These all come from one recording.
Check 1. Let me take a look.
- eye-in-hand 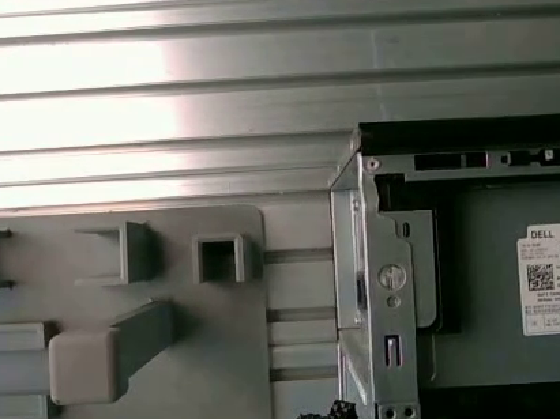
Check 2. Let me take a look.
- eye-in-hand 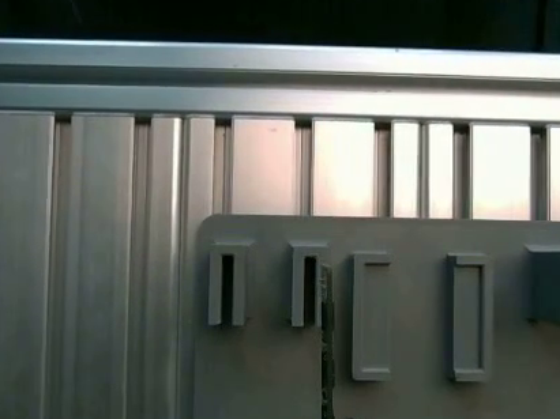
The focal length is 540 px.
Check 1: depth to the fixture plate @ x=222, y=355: 0.357 m.
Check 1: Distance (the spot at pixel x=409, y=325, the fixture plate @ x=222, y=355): 0.193 m.
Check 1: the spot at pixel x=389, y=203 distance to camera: 0.197 m.
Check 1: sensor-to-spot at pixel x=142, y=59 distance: 0.376 m.
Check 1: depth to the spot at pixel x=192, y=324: 0.359 m.
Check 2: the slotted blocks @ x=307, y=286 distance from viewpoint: 0.242 m.
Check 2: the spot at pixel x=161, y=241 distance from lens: 0.264 m.
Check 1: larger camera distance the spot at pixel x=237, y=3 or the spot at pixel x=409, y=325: The spot at pixel x=237, y=3.
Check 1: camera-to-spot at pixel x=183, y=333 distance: 0.359 m.
